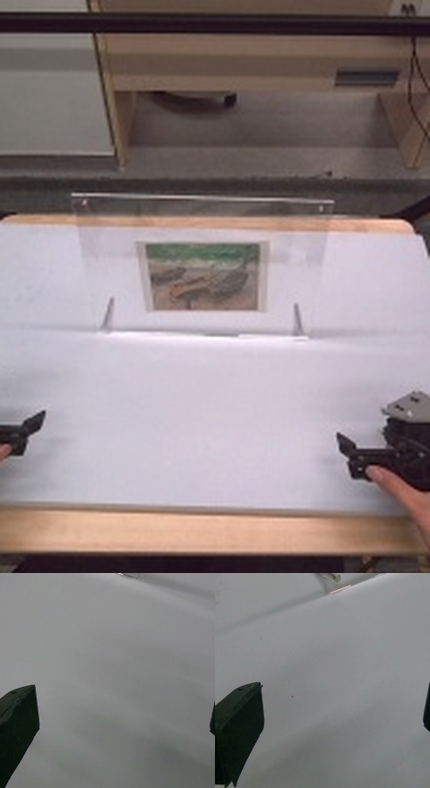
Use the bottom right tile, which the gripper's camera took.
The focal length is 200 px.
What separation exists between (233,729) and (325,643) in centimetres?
13.0

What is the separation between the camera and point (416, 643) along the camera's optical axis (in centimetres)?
17.7

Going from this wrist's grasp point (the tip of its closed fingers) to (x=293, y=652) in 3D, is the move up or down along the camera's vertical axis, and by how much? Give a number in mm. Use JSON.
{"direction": "up", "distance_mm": 34}

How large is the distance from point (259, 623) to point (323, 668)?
9.1cm

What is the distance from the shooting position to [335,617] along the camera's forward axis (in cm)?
20.2

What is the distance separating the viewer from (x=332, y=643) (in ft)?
0.60

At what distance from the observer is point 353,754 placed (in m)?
0.13

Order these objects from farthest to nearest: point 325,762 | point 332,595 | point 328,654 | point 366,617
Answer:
1. point 332,595
2. point 366,617
3. point 328,654
4. point 325,762

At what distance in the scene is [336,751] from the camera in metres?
0.13

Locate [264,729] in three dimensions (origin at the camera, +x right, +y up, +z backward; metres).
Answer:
(-0.042, -0.036, -0.142)

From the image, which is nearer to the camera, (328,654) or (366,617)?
(328,654)

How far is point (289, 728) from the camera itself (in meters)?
0.14

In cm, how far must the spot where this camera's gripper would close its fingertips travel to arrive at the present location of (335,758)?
4.7

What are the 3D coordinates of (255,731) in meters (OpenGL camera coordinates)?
(-0.031, -0.023, -0.089)

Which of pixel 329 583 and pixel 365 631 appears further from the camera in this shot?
pixel 329 583

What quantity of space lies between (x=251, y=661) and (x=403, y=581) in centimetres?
19.7

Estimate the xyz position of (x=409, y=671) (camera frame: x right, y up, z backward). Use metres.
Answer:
(0.072, 0.007, -0.161)

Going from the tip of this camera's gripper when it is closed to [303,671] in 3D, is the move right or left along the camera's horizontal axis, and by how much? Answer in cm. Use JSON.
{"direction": "left", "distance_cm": 2.6}

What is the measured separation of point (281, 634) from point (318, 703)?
8.6 cm

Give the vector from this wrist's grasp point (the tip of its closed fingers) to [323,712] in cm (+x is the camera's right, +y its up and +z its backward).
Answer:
(-0.9, -1.6, -3.3)

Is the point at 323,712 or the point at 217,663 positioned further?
the point at 217,663

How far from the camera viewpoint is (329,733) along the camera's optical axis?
13.8cm

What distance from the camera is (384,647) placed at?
6.94 inches

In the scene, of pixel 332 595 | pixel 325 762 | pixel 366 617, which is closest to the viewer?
pixel 325 762

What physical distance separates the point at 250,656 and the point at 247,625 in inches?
1.75

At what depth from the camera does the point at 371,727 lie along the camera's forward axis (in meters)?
0.14

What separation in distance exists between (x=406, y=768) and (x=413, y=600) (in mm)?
173
